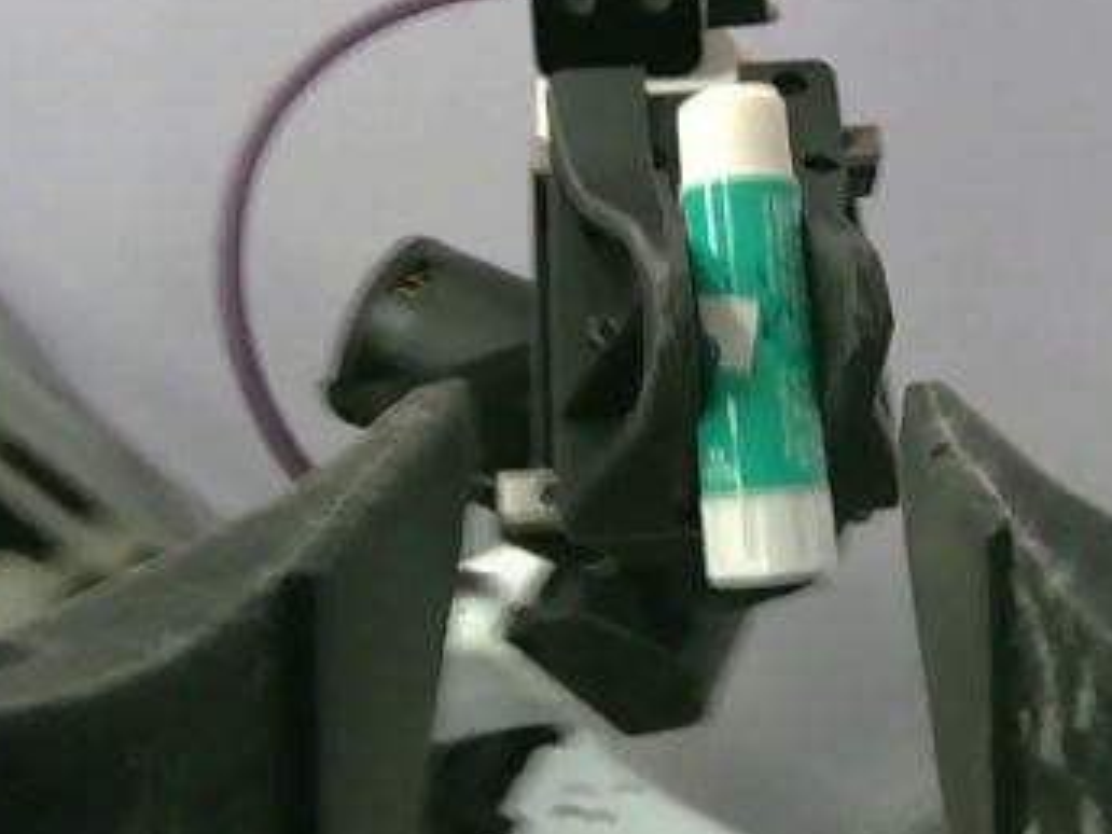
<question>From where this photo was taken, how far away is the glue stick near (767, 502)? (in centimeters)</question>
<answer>18.3</answer>
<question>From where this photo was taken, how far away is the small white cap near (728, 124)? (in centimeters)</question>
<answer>19.6</answer>
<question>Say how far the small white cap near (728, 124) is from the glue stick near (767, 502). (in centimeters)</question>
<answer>5.7</answer>
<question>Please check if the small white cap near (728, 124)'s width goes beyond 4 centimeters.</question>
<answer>Nope.</answer>
